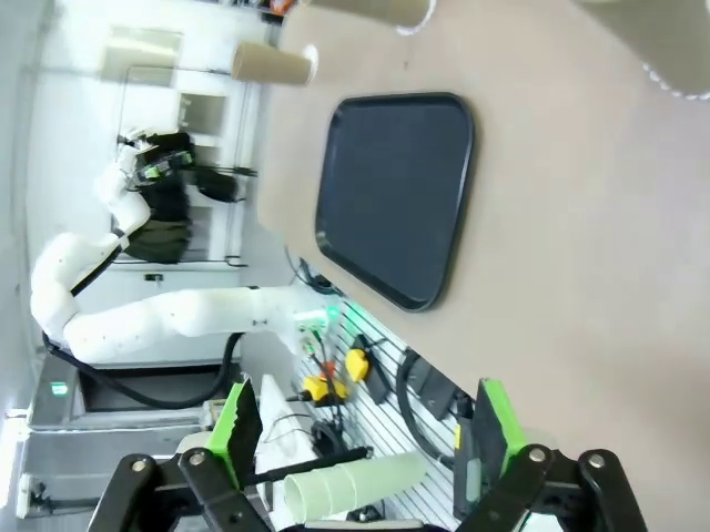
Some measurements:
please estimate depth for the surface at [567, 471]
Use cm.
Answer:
The surface at [567, 471] sits about 8.9 centimetres away.
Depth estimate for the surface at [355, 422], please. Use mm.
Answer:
Maybe 911 millimetres.
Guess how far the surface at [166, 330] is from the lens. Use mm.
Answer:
823 millimetres, roughly.
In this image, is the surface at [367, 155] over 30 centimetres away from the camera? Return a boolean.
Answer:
true
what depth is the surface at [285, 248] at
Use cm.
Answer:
About 323.4 centimetres.
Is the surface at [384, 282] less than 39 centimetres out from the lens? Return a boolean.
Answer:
false
